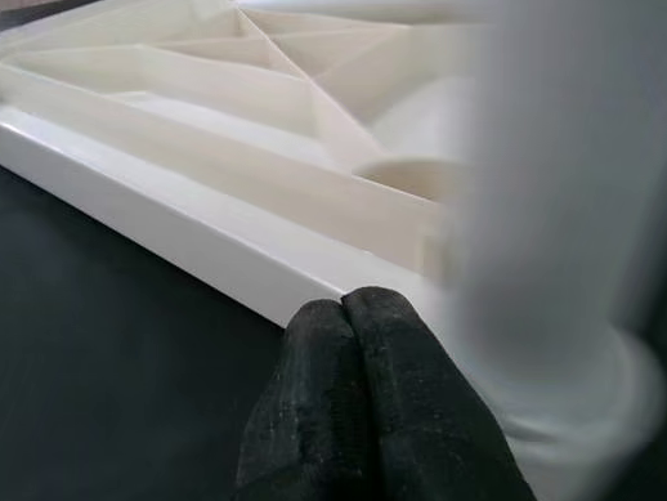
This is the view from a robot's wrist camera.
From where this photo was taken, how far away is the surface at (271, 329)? 17.8 cm
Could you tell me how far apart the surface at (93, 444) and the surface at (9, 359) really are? 5.9 cm
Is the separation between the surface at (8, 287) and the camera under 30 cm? yep
